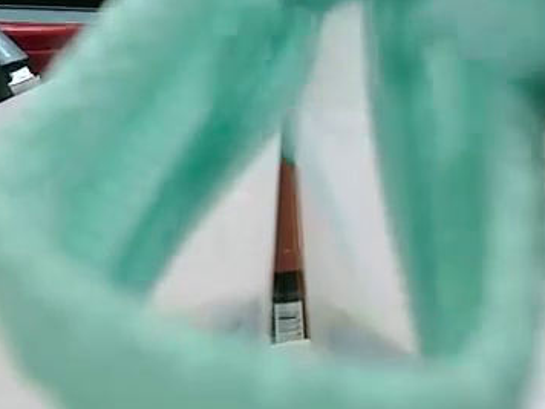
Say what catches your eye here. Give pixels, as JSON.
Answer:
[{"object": "pen", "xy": [288, 230]}]

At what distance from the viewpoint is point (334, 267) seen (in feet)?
1.018

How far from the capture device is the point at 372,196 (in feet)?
1.110

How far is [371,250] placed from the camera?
314 mm

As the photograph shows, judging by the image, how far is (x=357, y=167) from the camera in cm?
35.7
